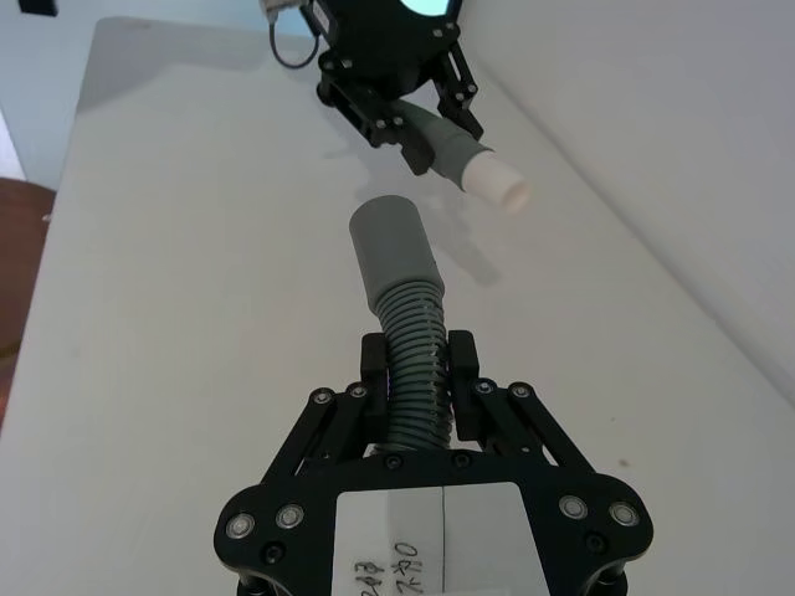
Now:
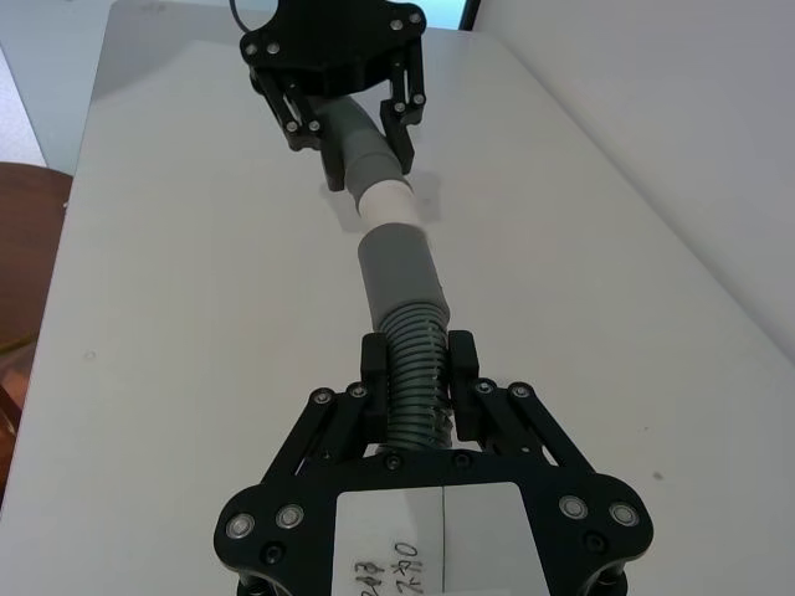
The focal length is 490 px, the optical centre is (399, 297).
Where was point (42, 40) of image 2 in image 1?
[26, 56]
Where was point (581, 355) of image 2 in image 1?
[555, 353]
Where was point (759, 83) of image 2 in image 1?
[715, 98]
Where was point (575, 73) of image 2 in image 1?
[548, 90]
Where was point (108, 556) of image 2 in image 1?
[93, 549]
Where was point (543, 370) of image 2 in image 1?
[518, 368]
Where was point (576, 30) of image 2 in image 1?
[549, 49]
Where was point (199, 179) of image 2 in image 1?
[184, 188]
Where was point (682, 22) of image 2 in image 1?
[645, 42]
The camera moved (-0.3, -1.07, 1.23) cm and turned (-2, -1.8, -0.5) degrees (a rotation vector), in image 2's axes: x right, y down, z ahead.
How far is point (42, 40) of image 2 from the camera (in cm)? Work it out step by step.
In image 1: (26, 56)
Lens distortion: small
Corrected for the turn = (26, 56) rotated by (2, 1.8, 0.5) degrees = (46, 37)
Parallax in x = 46 - 42 = 4 px, too small to triangulate
Depth ~ 93.9 cm
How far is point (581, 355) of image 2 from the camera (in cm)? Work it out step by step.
In image 1: (555, 353)
Lens distortion: small
Corrected for the turn = (555, 353) rotated by (2, 1.8, 0.5) degrees = (571, 338)
Parallax in y = 338 - 355 = -17 px
Pixels from centre = 338 - 297 = 41 px
Depth = (focal length * move down - pixels from centre * move ahead) / parallax = (490 * (-1.07) - 41 * 1.23) / (-17) = (-524.3 - 50.43) / (-17) = -574.73 / (-17) = 33.8 cm
